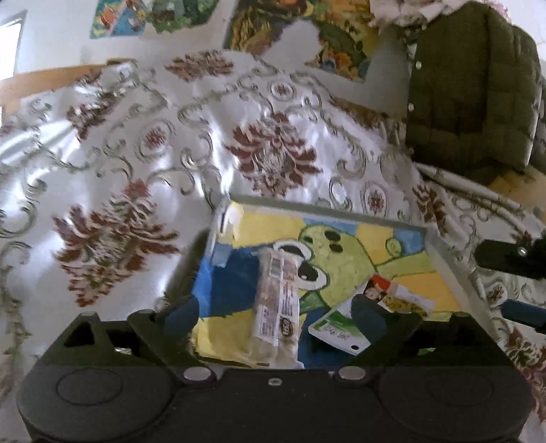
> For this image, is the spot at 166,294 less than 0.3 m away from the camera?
yes
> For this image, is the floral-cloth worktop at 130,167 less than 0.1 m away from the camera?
no
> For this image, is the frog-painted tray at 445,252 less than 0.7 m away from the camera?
yes
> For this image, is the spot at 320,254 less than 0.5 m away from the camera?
yes
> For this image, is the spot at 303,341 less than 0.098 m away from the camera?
no
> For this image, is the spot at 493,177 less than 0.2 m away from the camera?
no
